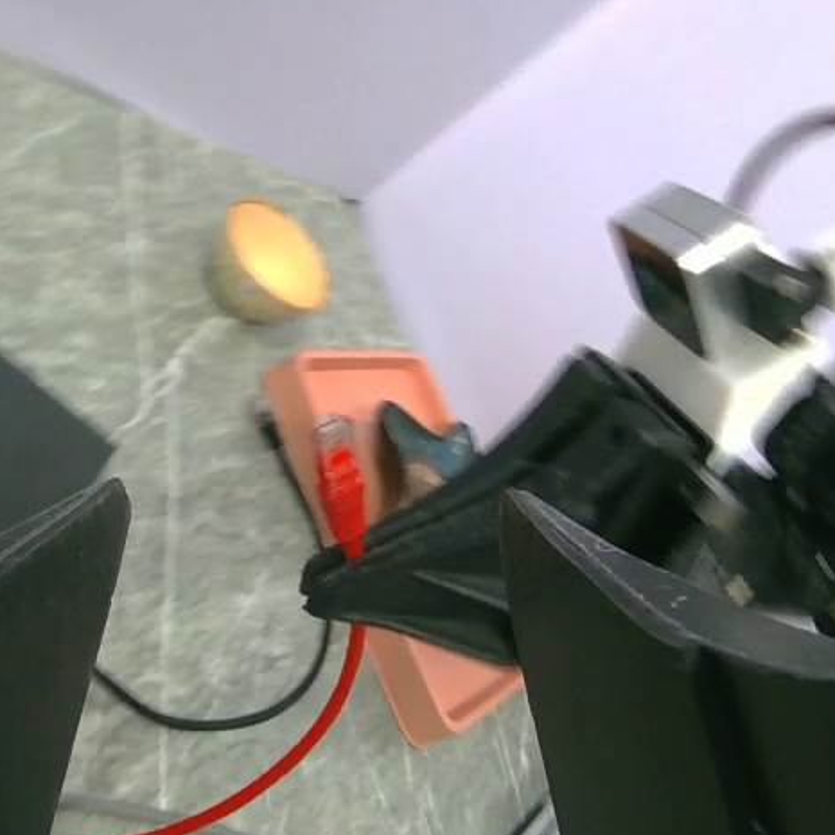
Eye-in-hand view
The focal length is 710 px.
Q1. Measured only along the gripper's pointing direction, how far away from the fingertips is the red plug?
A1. 1.5 inches.

